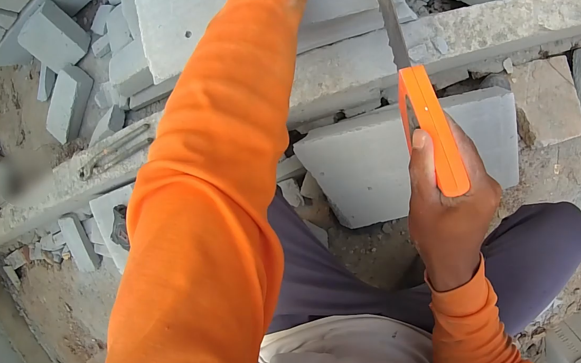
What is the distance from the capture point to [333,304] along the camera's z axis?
0.46 m

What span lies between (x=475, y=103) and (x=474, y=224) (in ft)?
1.20

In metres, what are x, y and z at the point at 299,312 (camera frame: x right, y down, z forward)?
(0.006, 0.195, 0.459)

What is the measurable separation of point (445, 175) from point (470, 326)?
0.17m

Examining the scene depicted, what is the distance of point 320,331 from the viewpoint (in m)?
0.46

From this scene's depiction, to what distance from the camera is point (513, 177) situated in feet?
1.79

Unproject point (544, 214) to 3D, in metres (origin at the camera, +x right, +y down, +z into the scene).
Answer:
(0.390, 0.062, 0.392)

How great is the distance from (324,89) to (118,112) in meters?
0.54

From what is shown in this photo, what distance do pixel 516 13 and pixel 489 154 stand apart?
0.27 metres

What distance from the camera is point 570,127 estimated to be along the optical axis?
1.696 ft

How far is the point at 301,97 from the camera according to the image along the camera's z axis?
466 mm

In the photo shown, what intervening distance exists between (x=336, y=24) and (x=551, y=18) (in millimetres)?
367

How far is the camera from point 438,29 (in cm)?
40.6

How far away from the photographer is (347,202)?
0.61 meters

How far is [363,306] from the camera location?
0.47m

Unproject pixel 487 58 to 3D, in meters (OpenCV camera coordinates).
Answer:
(0.400, -0.254, 0.546)

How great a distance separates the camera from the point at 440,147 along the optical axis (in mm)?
229

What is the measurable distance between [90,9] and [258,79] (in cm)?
95.1
